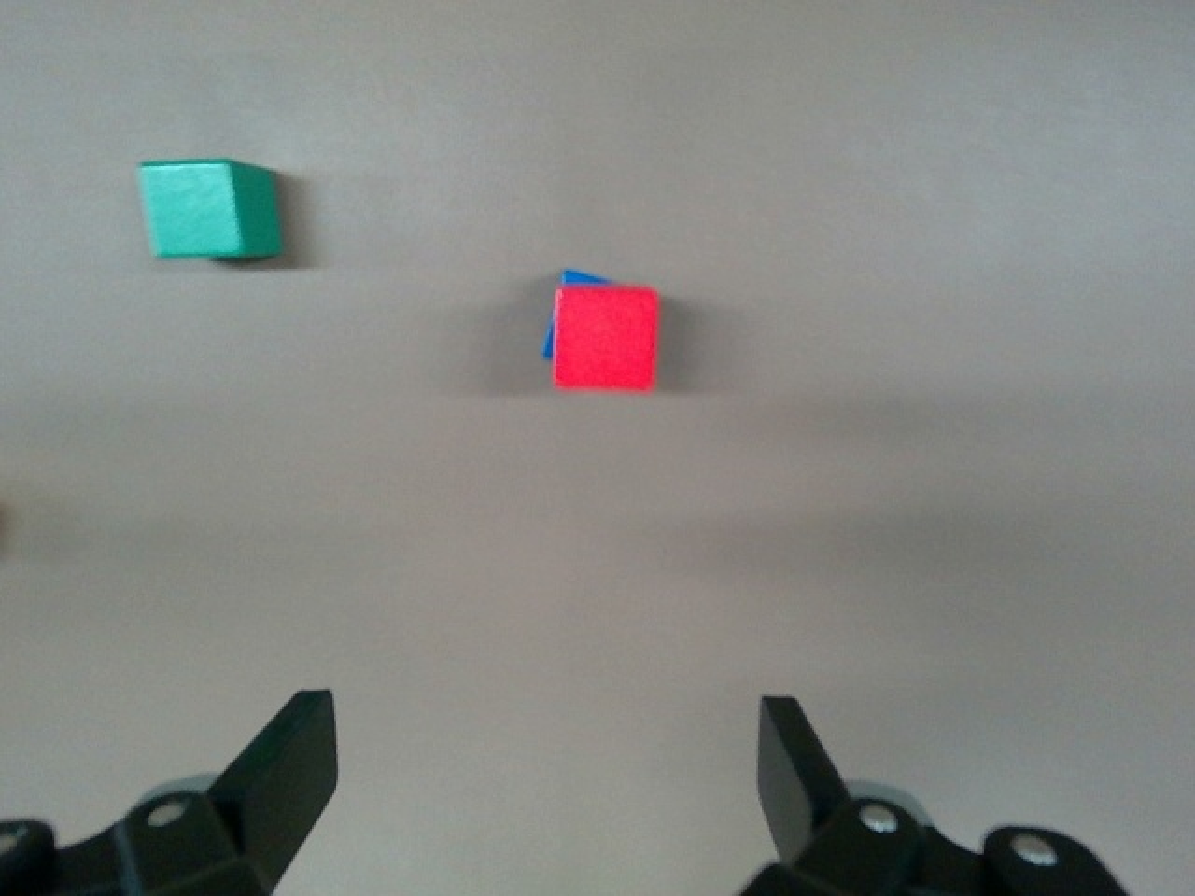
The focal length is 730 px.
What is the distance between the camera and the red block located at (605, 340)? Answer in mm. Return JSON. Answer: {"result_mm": 353}
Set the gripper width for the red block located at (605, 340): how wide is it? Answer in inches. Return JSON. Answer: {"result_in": 1.9}
